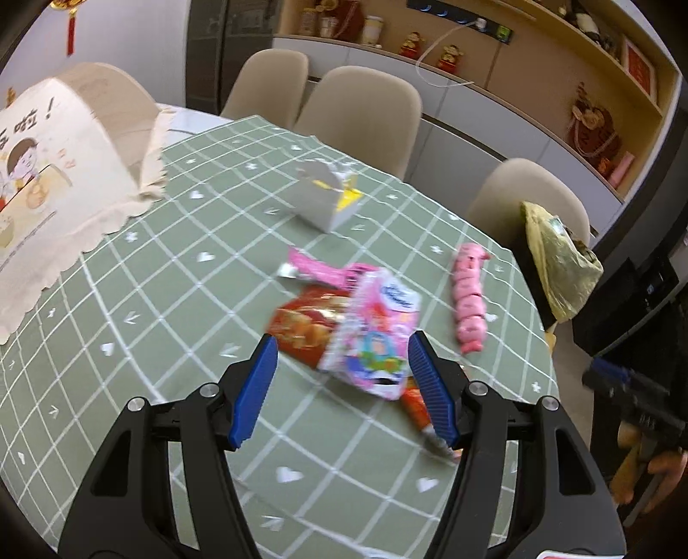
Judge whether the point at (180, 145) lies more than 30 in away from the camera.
nope

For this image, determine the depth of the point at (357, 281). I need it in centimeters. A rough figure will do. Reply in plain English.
From where the picture was taken, the point at (357, 281) is about 24 cm away.

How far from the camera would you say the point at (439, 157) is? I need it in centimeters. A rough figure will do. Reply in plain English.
The camera is separated from the point at (439, 157) by 92 cm.

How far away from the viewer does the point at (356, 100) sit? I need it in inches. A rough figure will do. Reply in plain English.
The point at (356, 100) is at a depth of 30 in.

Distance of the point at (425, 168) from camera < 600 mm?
nope

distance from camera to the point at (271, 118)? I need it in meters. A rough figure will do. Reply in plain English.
Relative to the camera, the point at (271, 118) sits at a depth of 0.97 m.

